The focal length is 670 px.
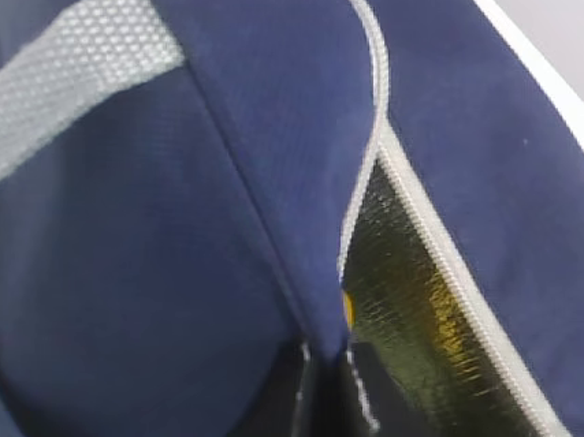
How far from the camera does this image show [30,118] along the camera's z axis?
0.336 feet

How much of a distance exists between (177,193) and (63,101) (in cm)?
2.2

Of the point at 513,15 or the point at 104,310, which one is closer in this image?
the point at 104,310

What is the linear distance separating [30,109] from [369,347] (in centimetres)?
6.5

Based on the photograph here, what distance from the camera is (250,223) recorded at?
0.340 ft

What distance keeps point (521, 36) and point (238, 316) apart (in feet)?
2.601

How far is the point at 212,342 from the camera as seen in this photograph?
116mm

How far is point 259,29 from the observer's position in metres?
0.107

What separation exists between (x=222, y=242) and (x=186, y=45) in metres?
0.031

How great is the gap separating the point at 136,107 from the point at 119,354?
0.161 ft

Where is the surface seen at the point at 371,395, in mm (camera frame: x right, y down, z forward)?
(11, 25, 96)

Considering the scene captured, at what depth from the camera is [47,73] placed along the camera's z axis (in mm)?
101

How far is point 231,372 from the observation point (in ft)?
0.380

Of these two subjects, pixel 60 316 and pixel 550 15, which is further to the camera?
pixel 550 15

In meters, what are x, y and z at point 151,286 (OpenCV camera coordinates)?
(-0.024, 0.012, 0.118)

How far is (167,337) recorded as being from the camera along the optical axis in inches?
4.75

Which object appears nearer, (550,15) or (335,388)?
(335,388)

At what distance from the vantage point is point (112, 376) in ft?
0.433

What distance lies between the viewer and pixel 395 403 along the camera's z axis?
0.305 feet

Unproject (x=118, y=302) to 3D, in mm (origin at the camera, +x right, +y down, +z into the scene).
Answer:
(-31, 15, 124)

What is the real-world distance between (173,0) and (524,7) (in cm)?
88.2
